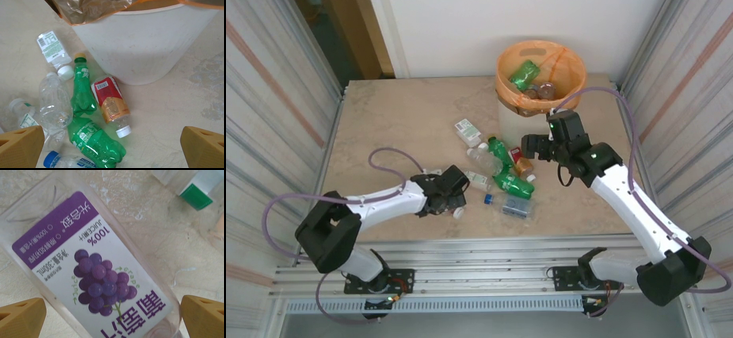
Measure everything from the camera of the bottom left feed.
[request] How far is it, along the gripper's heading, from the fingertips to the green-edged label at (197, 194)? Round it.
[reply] 0.03 m
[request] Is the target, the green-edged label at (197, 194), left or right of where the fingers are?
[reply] Right
